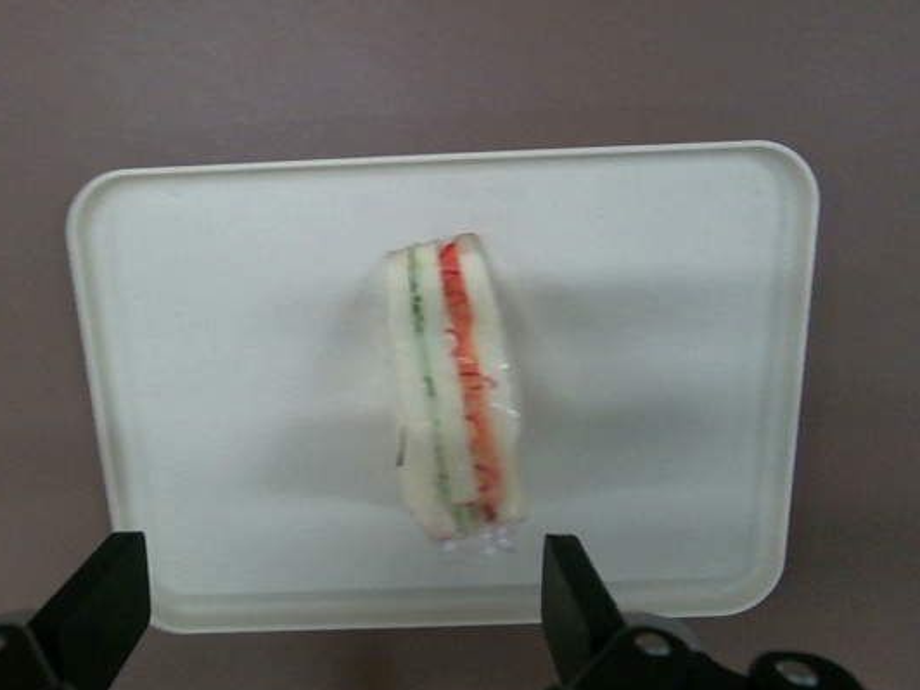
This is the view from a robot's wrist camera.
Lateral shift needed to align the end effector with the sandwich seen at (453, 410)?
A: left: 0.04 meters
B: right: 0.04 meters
B

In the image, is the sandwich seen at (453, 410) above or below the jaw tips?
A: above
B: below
A

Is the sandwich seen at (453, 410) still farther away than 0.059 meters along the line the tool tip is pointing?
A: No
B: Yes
B

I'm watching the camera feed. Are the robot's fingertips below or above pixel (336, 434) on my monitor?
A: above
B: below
B

